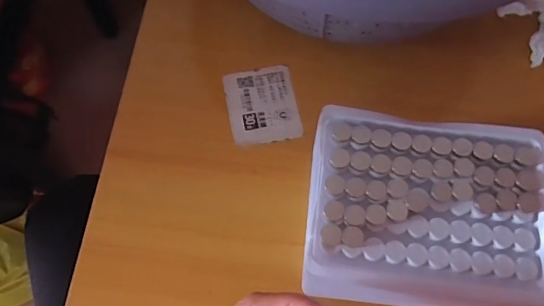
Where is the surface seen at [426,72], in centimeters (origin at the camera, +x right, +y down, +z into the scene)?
(11.8, -6.2, 34.6)

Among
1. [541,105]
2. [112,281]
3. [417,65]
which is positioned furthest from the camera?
[417,65]

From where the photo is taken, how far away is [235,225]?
296mm

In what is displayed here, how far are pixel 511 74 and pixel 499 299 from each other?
0.17 metres

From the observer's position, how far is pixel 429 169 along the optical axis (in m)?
0.25

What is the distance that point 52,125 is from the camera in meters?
0.75

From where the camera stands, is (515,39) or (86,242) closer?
(86,242)

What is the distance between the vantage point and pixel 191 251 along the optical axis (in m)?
0.29

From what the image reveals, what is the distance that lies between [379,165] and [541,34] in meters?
0.18

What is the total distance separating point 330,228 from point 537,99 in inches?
7.57

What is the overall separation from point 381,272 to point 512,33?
22.7cm

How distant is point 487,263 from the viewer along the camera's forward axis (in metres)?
0.24

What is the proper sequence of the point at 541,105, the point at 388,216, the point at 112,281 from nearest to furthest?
the point at 388,216 < the point at 112,281 < the point at 541,105

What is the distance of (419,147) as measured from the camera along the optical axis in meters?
0.26

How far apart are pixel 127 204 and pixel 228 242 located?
0.236ft

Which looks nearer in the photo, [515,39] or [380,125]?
[380,125]

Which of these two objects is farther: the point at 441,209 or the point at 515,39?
the point at 515,39

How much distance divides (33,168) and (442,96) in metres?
0.63

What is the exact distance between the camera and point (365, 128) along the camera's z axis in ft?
0.85

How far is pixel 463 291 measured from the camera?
24.3 cm

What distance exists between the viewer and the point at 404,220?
248 millimetres

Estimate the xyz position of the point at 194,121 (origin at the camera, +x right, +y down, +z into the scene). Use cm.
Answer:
(-5.5, -2.2, 32.0)

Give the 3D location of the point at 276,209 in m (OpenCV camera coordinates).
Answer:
(0.003, 0.037, 0.299)
